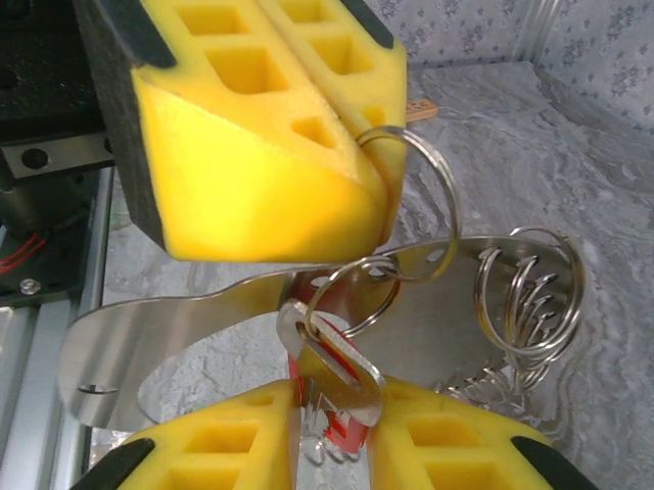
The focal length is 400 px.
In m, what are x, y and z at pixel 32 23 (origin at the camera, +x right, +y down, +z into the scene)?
(-0.062, -0.047, 0.083)

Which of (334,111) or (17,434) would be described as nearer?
(334,111)

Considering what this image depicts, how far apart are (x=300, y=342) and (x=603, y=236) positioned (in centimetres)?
43.4

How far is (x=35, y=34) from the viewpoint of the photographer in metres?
0.08

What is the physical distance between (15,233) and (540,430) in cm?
45.2

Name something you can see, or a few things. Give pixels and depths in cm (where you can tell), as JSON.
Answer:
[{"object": "flat metal plate", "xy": [204, 327], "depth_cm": 10.7}, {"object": "smaller ring", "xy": [353, 296]}, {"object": "keyring", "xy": [429, 194]}, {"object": "red key", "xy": [342, 408], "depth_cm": 8.4}]

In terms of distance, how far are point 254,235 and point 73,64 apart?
69 mm

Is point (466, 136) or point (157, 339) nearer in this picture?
point (157, 339)

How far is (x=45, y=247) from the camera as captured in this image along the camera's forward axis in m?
0.35

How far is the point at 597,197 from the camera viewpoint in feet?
1.49

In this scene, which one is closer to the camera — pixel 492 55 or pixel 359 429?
pixel 359 429

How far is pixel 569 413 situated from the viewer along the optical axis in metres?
0.28

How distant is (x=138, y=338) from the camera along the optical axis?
106 millimetres

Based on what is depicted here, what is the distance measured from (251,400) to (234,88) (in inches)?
2.29

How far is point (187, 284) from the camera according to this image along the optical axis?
34.2 centimetres

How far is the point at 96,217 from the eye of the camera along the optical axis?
0.39 meters

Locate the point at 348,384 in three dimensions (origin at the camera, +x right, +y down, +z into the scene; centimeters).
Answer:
(0.4, 2.8, 8.1)

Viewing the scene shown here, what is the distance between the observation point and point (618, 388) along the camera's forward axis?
294 millimetres
